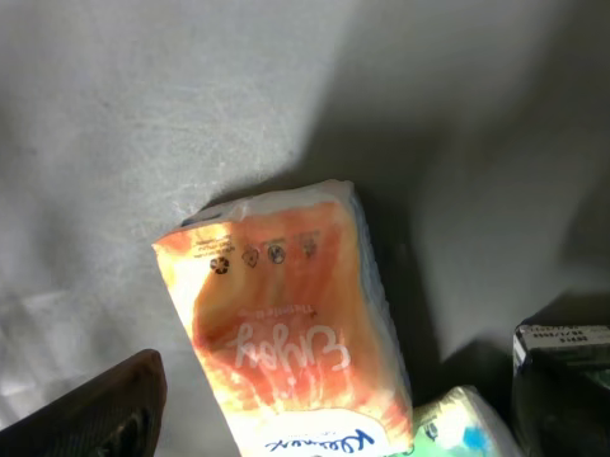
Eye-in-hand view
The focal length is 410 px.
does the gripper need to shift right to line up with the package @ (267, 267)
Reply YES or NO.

NO

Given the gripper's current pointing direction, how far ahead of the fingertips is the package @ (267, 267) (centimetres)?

1.4 cm

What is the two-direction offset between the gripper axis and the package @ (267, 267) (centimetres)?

1.6 cm left and 2.0 cm up

